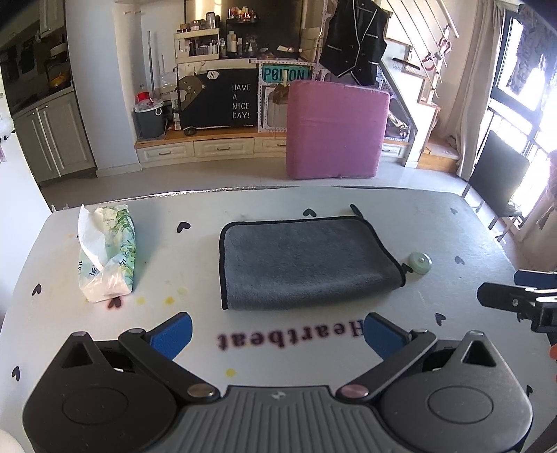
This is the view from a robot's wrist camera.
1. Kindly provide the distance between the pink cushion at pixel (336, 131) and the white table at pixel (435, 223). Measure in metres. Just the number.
1.36
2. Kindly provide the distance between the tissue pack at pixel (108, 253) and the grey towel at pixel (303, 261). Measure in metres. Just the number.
0.32
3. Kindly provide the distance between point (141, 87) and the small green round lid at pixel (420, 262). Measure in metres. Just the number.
2.31
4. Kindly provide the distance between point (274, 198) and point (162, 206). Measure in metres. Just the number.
0.24
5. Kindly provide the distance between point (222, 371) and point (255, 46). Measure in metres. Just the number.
1.98
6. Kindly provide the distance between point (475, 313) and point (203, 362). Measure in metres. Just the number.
0.48
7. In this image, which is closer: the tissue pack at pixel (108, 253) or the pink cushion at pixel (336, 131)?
tissue pack
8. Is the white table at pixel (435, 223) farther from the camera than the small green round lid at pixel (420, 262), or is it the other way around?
white table
